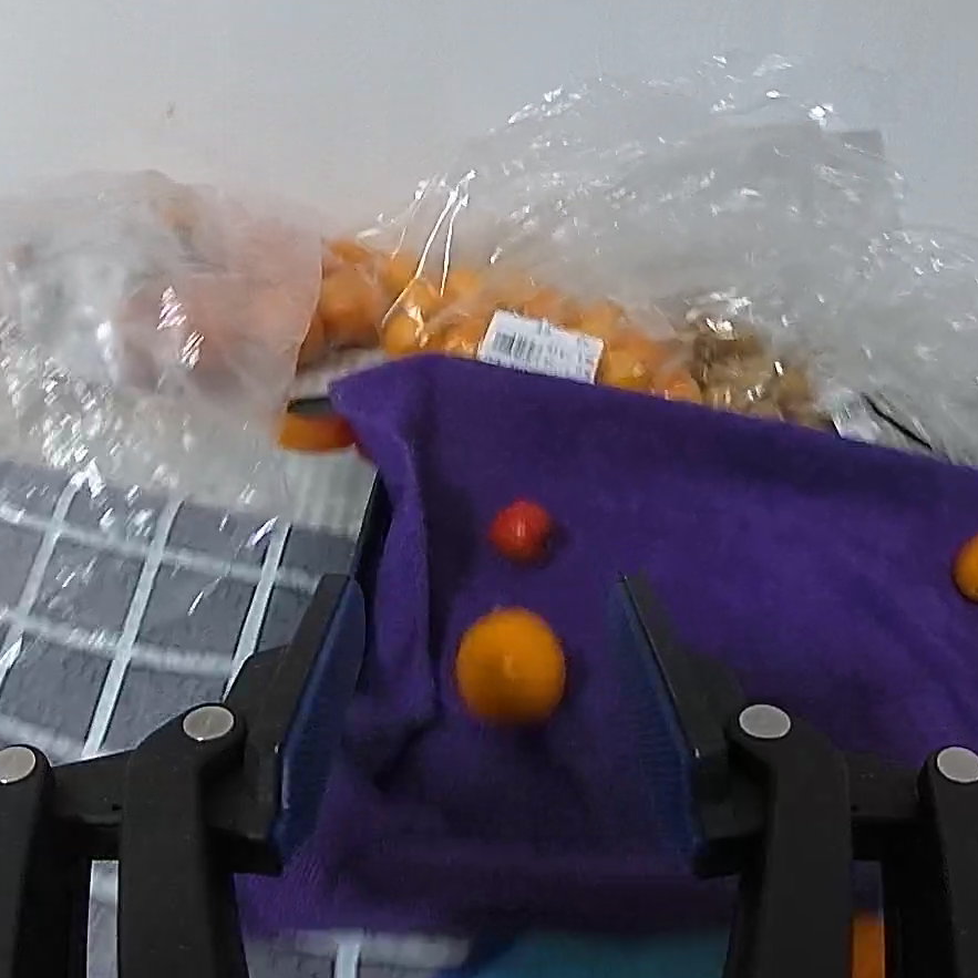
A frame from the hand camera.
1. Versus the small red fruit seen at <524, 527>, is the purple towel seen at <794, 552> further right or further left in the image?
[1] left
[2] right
2
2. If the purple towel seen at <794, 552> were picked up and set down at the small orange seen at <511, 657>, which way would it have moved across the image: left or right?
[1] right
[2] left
2
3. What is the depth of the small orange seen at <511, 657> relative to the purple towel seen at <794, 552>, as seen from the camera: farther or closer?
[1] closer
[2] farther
1
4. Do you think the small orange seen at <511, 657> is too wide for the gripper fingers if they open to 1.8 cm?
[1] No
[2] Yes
2
